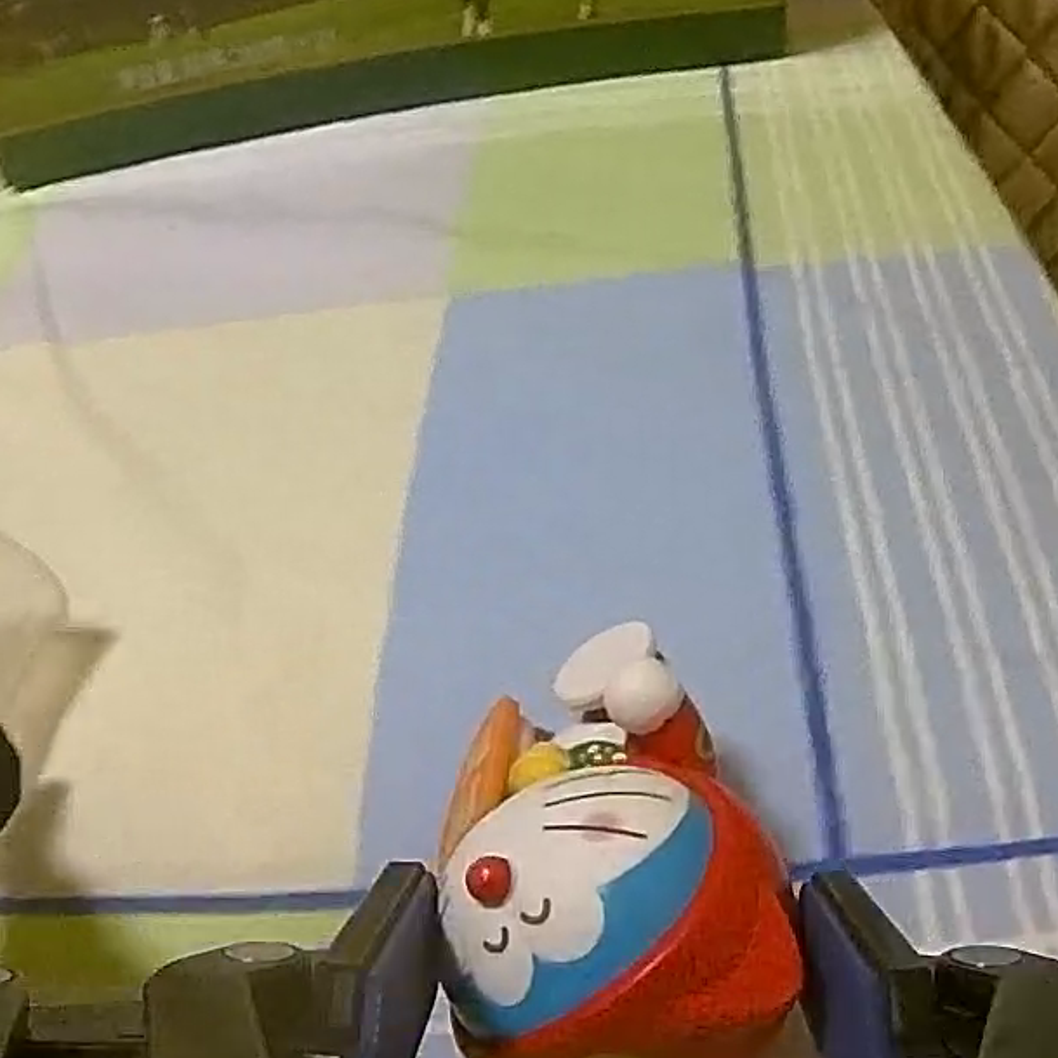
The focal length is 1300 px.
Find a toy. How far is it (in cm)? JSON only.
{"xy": [617, 909], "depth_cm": 12.3}
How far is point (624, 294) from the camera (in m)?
0.314
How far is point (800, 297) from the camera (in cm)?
30.8
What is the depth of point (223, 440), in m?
0.285
